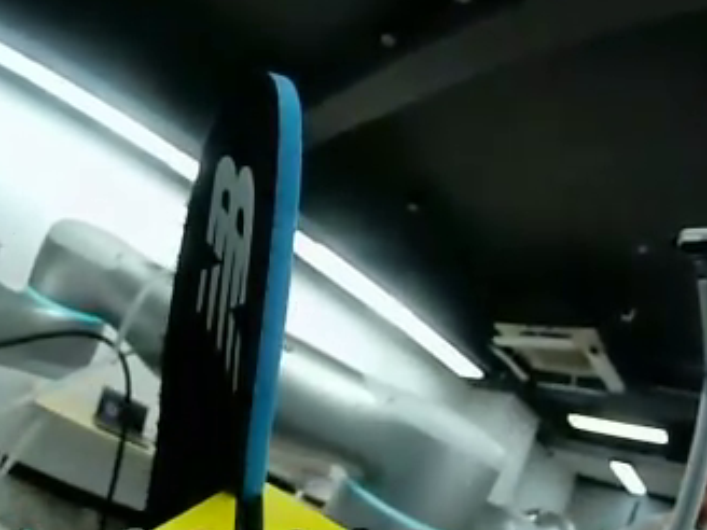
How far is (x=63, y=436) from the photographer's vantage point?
94.11 inches

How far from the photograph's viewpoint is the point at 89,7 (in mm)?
2472

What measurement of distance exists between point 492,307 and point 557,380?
0.924 m

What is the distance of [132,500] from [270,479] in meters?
1.062

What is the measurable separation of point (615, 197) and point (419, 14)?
1.652m

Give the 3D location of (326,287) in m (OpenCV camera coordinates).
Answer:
(-0.225, 0.190, 3.813)

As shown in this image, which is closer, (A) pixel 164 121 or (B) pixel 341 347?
(A) pixel 164 121

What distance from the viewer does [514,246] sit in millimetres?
3511

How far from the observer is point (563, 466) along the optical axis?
19.548 ft

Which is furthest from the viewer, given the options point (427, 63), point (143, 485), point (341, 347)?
point (341, 347)

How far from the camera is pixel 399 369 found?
422.7 cm

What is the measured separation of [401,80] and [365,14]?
18.31 inches

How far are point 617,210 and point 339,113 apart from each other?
193.1 cm

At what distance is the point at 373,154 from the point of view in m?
3.343

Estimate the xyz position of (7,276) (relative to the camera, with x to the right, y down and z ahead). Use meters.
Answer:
(-2.145, 0.020, 2.258)

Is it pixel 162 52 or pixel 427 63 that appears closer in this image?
pixel 427 63

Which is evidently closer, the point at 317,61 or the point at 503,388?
the point at 317,61

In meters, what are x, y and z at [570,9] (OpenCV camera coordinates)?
(0.925, -1.030, 1.481)

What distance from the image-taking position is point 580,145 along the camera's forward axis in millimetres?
2463

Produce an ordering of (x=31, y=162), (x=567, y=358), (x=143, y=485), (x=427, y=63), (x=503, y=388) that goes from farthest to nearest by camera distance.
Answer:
(x=503, y=388), (x=567, y=358), (x=143, y=485), (x=31, y=162), (x=427, y=63)

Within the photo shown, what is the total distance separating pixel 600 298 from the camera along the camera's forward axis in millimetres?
3365

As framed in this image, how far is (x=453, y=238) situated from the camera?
12.342 feet

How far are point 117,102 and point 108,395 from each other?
1871 mm
